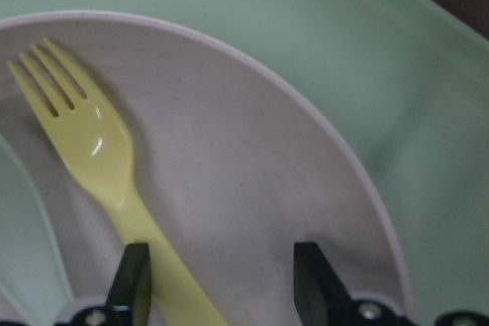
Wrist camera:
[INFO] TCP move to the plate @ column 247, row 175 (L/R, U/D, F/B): 0.008 metres right, then 0.033 metres up, then 0.002 metres forward.
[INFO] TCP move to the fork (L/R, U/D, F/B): 0.046 metres left, then 0.051 metres up, then 0.002 metres back.
